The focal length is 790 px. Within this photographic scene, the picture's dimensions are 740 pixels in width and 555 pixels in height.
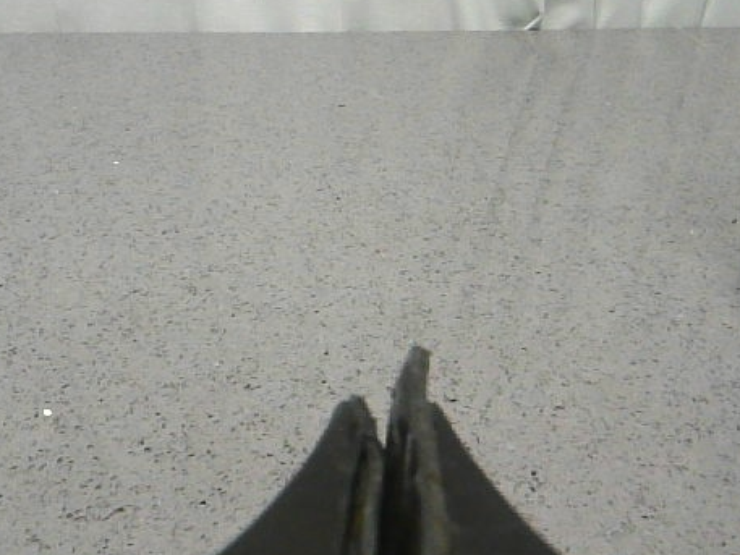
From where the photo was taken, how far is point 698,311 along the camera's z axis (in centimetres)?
40.9

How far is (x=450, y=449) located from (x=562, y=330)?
0.31m

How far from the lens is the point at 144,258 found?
0.44 m

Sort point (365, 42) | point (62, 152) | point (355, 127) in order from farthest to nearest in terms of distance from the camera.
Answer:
1. point (365, 42)
2. point (355, 127)
3. point (62, 152)

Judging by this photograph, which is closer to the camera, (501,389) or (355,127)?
(501,389)

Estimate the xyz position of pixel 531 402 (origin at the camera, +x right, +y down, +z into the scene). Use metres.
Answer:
(0.072, 0.055, 0.351)

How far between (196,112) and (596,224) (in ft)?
1.02

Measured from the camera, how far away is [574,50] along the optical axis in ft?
2.49

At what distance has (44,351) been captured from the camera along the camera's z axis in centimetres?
37.3

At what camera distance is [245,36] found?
0.76 meters

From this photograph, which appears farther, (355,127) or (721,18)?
(721,18)

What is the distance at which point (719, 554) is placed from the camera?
28.6cm

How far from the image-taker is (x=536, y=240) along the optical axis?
46.6 cm

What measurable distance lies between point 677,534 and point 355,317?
17.8 centimetres

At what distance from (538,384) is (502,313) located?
0.05 metres

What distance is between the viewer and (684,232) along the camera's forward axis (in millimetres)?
477

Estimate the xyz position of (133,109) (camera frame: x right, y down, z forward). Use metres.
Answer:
(-0.179, -0.127, 0.610)

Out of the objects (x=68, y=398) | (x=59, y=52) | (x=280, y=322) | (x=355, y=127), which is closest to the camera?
(x=68, y=398)

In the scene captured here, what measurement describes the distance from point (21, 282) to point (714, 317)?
35.8 centimetres

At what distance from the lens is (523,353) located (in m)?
0.38

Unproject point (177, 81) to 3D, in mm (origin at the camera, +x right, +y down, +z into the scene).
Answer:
(-158, -161, 660)

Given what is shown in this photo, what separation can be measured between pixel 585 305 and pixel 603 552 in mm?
155

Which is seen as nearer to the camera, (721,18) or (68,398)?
(68,398)
